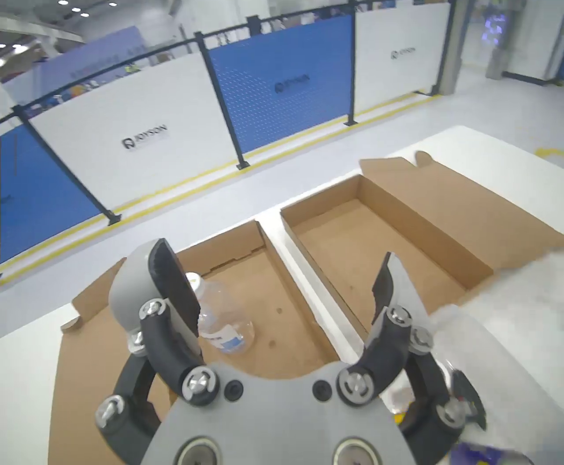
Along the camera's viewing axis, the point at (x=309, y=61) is 200 cm out.
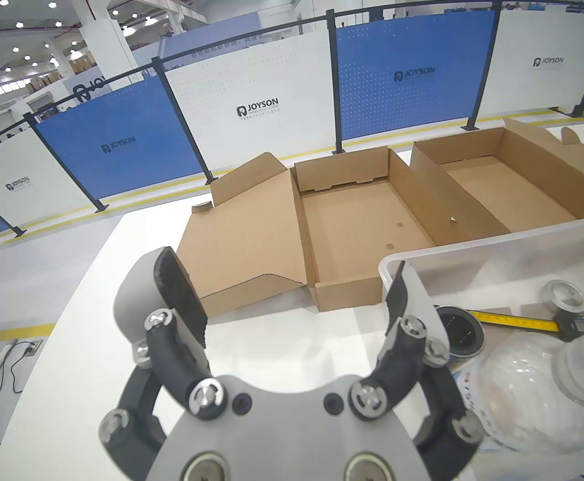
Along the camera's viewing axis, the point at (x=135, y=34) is 217 cm out.
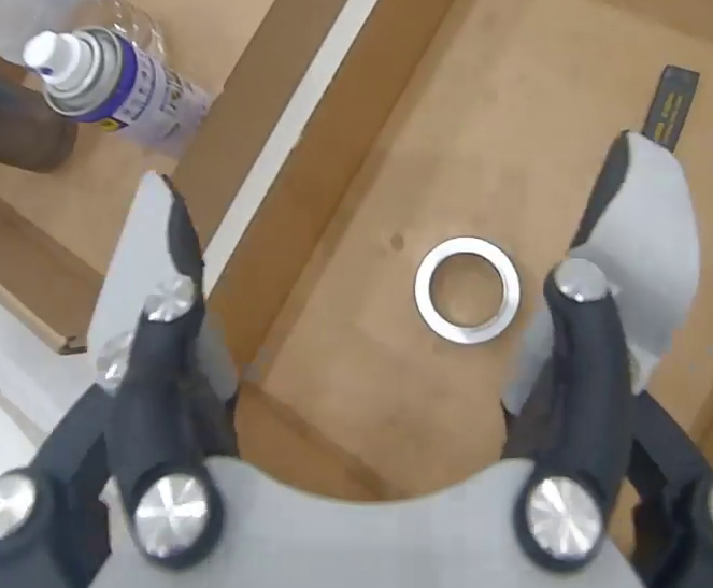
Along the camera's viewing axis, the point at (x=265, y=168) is 30 cm out.
